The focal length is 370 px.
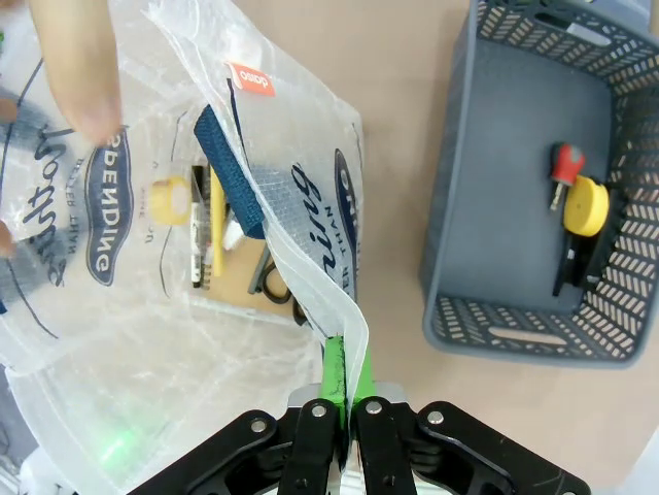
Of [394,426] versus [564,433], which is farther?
[564,433]

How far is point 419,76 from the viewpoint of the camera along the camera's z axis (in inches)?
14.21

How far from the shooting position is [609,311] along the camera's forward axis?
11.26 inches

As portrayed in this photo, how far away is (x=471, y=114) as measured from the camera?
1.124ft

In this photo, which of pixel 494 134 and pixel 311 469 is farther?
pixel 494 134

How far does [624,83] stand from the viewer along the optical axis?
272mm

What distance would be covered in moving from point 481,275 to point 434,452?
305 mm

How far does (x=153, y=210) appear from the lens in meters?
0.320

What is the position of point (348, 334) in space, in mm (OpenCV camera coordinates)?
(5, 27, 123)

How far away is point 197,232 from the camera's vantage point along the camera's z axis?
0.383 meters

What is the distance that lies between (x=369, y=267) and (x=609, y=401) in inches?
14.70

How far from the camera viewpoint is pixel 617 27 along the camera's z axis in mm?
199

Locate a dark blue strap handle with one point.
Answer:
(232, 186)

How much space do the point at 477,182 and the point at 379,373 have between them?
0.234 m

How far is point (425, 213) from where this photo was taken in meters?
0.380

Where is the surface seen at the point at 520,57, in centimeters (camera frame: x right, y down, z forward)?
(19.4, -20.6, 31.9)

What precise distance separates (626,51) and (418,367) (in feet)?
1.293
